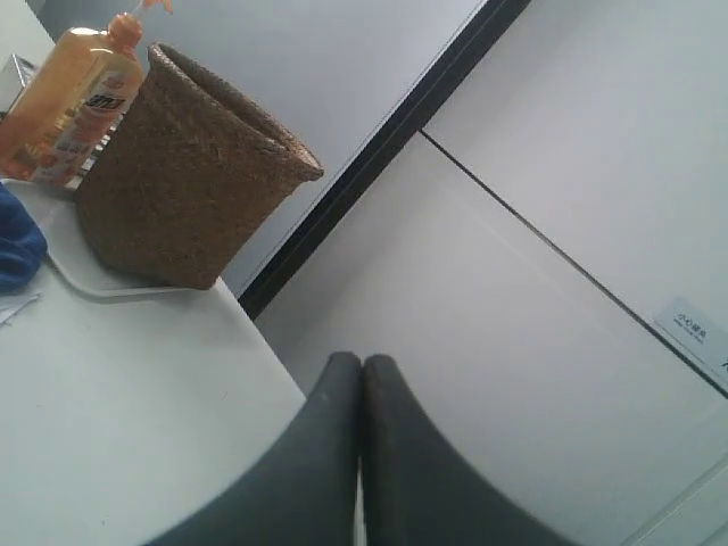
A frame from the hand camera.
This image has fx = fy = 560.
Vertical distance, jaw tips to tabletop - 12 inches
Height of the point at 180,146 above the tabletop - 7 inches
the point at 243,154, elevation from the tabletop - 9 inches
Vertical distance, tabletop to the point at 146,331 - 0 inches
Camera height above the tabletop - 14 inches
